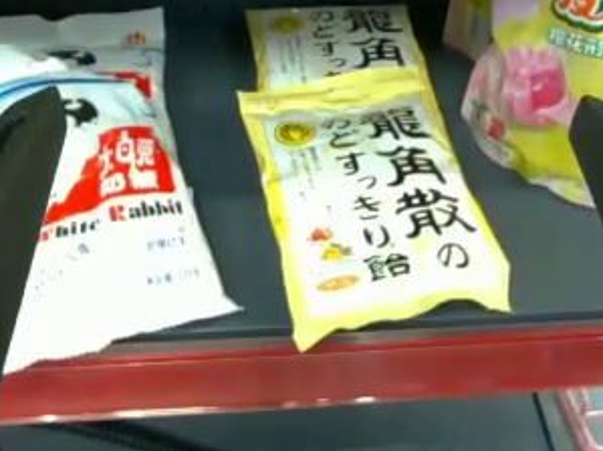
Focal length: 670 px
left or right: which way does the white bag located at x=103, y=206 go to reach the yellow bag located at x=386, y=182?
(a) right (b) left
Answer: a
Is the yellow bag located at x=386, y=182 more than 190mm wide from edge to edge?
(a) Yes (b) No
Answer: b
